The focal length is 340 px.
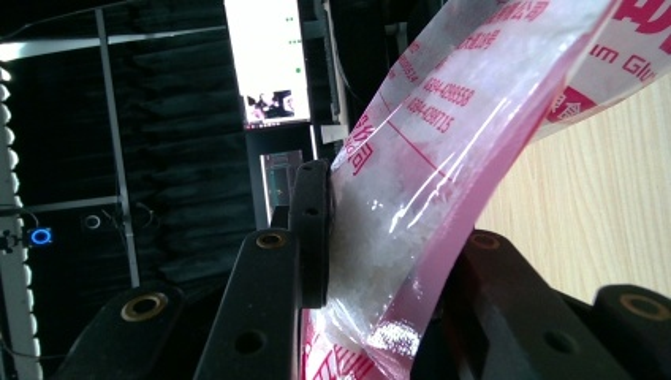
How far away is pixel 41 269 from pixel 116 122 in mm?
1076

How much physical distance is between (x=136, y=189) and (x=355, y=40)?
1.770 metres

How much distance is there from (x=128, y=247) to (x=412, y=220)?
8.310ft

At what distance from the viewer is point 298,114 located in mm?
1756

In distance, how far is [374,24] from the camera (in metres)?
1.181

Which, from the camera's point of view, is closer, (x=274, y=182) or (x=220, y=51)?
(x=274, y=182)

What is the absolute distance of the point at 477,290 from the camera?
64mm

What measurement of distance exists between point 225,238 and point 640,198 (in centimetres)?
218.2

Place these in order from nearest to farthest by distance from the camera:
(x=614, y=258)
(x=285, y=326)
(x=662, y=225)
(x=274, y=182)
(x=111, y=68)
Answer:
1. (x=285, y=326)
2. (x=662, y=225)
3. (x=614, y=258)
4. (x=274, y=182)
5. (x=111, y=68)

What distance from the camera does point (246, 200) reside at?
86.18 inches

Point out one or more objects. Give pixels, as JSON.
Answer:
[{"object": "pink-printed bag", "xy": [443, 159]}]

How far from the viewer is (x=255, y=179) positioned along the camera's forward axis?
182.5 centimetres

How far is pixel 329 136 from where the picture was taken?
4.873 feet

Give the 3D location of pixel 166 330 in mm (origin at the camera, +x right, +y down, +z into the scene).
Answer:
(-26, 22, 53)

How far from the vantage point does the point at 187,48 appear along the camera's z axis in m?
2.171

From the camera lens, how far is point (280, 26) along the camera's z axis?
5.304 feet

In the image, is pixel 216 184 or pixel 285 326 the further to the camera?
pixel 216 184

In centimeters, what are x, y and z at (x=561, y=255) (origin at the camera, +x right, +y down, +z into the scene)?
(22.7, 6.6, 34.4)
